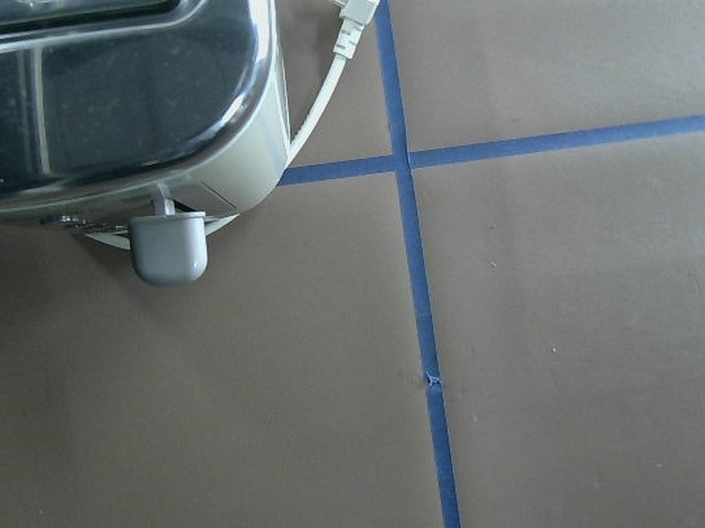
Along the viewing direction, how far away is the point at (340, 312), in centimeters? Number only.
36.0
Along the viewing direction, how far away is the point at (232, 488), in centimeters? Number only.
35.4
Along the viewing direction, how far away is the point at (211, 304), in centimeters? Number only.
35.5
Along the viewing direction, how far away is the point at (305, 9), in centimeters? Number only.
35.8
